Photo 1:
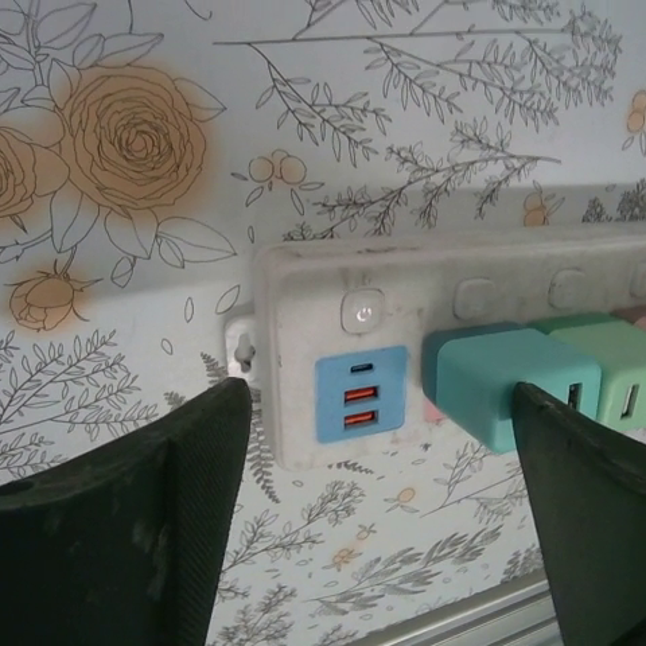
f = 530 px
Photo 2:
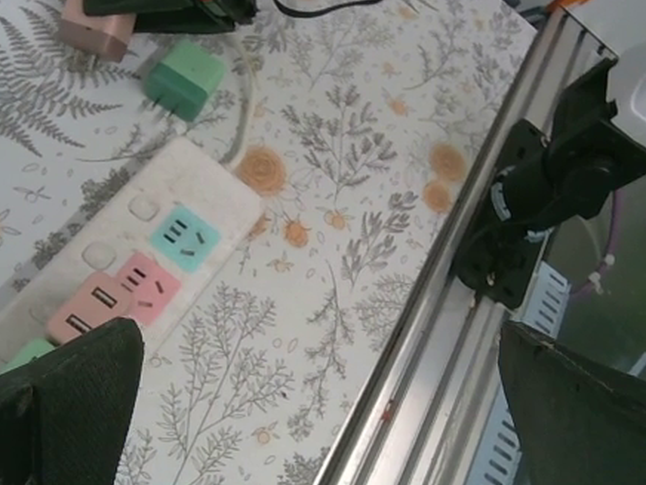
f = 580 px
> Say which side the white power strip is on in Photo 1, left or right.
Right
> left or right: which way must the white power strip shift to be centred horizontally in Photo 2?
Right
